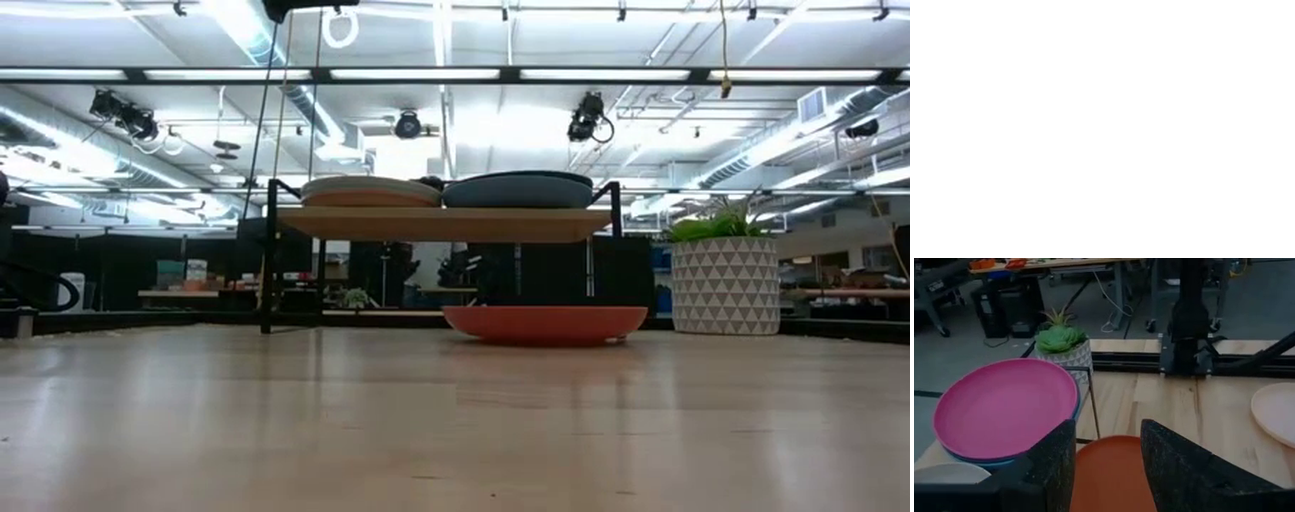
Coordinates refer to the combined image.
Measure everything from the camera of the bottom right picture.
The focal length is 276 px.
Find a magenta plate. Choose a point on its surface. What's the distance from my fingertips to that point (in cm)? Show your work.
Where the fingertips would meet: at (1113, 434), depth ≈ 11.0 cm
Magenta plate: at (1005, 408), depth ≈ 39.5 cm
Forward = object depth − fingertip depth = 39.5 − 11.0 = 28.5 cm
Right of the fingertips ≈ -12.9 cm
Down from the fingertips ≈ 1.2 cm
Straight-line distance = √(forward² + right² + down²) = √(28.5² + (-12.9)² + 1.2²) = 31.3 cm
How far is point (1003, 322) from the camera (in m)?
3.34
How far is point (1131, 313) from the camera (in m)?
3.32
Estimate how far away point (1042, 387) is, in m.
0.41
